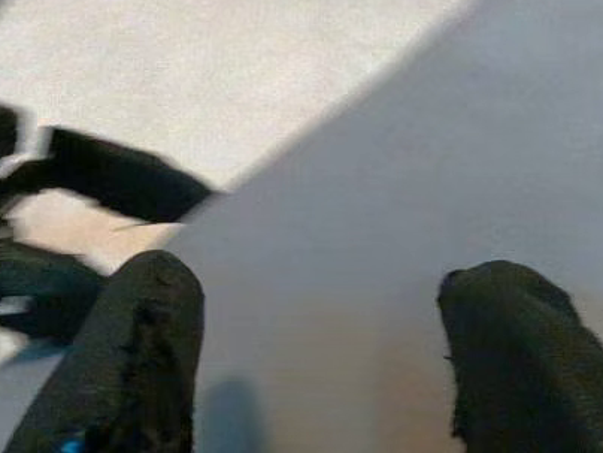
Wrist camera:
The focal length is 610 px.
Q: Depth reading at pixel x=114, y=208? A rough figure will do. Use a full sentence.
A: The distance between the lens and pixel x=114, y=208 is 24 cm.
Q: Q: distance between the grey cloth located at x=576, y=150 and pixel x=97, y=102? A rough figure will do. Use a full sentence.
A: From the grey cloth located at x=576, y=150 to pixel x=97, y=102 it is 40 cm.
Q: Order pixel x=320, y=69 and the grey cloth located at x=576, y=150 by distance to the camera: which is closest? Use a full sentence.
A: Between pixel x=320, y=69 and the grey cloth located at x=576, y=150, the one closer to the camera is the grey cloth located at x=576, y=150.
